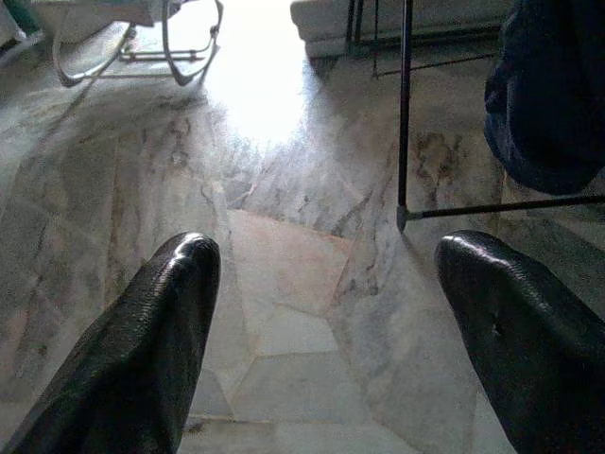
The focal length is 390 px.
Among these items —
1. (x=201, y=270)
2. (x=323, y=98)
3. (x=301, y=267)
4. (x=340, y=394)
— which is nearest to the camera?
(x=201, y=270)

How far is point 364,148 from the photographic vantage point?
1.078m

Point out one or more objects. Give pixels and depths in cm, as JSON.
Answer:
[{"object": "rack leg", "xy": [406, 105], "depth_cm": 74.9}]

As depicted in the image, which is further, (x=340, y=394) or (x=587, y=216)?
(x=587, y=216)

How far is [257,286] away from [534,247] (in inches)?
24.34

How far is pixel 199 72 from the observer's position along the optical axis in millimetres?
1413

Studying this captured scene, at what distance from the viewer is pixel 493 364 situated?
7.7 cm

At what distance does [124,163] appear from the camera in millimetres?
1131

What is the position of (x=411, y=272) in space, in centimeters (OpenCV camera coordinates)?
(22.8, 10.1, 83.0)

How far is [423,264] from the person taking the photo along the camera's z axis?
839 millimetres

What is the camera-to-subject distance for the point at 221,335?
2.552 ft

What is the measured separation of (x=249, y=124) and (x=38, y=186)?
0.638 metres

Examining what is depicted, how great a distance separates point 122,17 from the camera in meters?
1.173

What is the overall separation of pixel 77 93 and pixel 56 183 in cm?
48.9

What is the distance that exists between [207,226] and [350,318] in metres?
0.421

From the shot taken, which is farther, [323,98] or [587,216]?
[323,98]

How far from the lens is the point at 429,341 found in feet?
2.421

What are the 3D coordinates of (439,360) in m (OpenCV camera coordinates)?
(0.249, 0.253, 0.716)
